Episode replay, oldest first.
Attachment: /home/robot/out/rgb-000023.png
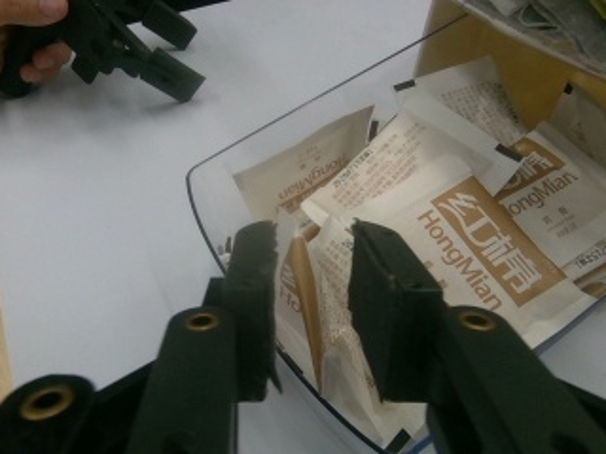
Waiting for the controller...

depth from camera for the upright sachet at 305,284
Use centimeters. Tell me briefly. 14.5 cm.
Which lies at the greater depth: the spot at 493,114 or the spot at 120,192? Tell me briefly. The spot at 120,192, I'd say.
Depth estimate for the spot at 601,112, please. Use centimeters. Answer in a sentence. The spot at 601,112 sits about 16.7 cm away.
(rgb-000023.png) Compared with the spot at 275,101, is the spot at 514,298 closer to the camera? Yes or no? Yes
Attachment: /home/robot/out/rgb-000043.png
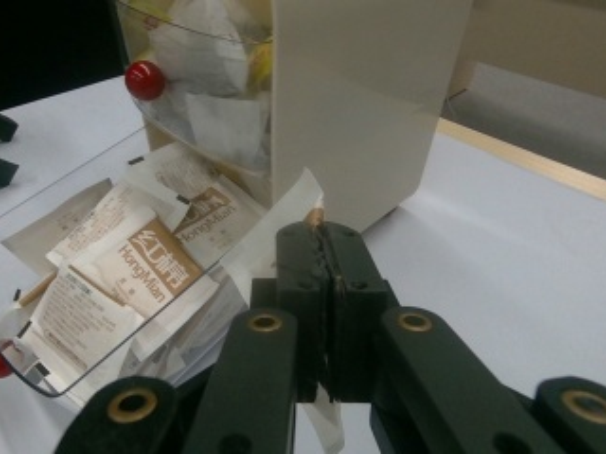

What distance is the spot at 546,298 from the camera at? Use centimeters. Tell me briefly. 27.9 cm or so.
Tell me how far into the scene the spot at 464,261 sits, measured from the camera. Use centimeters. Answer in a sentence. The depth is 29.8 cm.
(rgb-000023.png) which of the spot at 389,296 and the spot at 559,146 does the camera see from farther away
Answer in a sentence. That's the spot at 559,146.
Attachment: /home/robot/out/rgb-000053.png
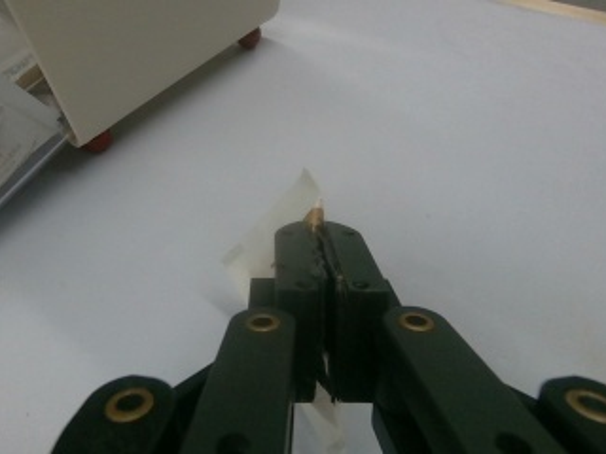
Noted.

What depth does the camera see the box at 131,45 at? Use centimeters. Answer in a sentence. It's about 18.0 cm away.
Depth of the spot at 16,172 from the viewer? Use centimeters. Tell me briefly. 16.3 cm, roughly.
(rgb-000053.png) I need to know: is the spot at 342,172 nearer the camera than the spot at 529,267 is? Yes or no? No
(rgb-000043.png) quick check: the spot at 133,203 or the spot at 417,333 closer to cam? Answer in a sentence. The spot at 417,333 is the nearer one.
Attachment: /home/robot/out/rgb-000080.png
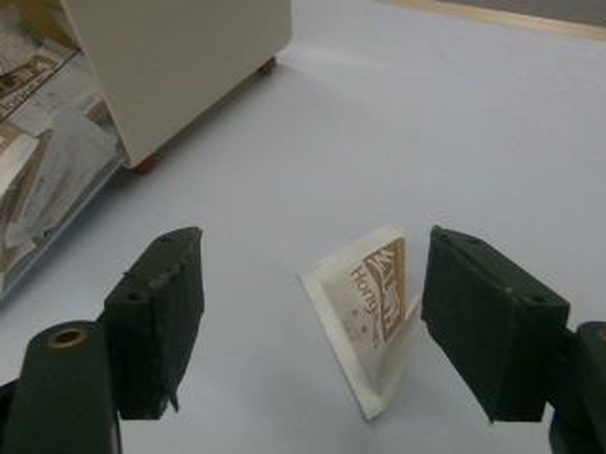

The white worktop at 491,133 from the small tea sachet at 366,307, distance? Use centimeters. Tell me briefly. 15.0 cm or so.
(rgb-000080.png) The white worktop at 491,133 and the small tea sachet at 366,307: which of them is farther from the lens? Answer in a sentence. It's the white worktop.
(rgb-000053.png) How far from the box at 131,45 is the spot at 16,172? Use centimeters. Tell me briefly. About 7.5 cm.
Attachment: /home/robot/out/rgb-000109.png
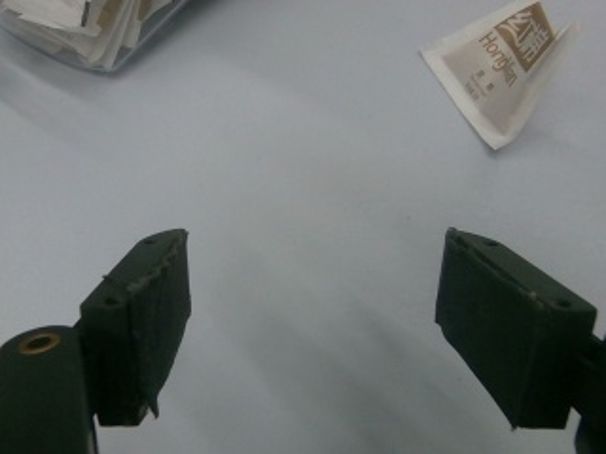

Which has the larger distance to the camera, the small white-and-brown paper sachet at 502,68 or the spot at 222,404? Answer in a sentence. I think the small white-and-brown paper sachet at 502,68.
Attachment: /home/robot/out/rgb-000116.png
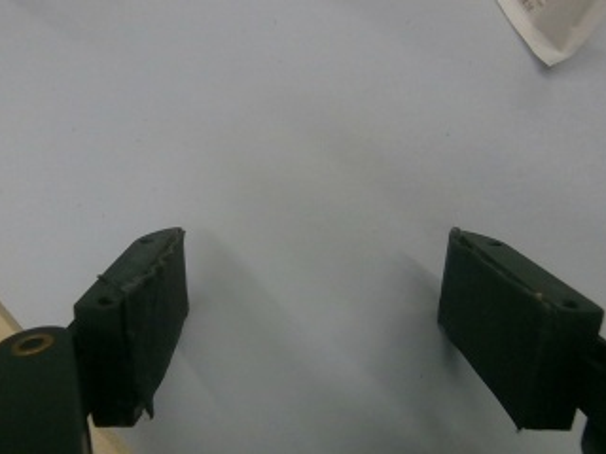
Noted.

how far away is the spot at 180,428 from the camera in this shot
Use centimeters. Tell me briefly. 9.4 cm from the camera.
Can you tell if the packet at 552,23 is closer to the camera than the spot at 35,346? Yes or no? No
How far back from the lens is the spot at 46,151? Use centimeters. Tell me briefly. Maybe 12.1 cm.
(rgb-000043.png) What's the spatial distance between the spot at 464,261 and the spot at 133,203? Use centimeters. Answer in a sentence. I'd say 22.4 cm.
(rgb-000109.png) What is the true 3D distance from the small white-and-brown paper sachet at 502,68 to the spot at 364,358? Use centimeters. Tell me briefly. Approximately 13.0 cm.
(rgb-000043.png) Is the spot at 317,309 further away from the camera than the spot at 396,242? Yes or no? No
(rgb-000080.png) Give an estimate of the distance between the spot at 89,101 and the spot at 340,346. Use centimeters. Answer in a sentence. It's about 15.8 cm.
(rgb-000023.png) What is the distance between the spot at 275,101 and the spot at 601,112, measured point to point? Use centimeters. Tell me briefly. Roughly 19.5 cm in a straight line.
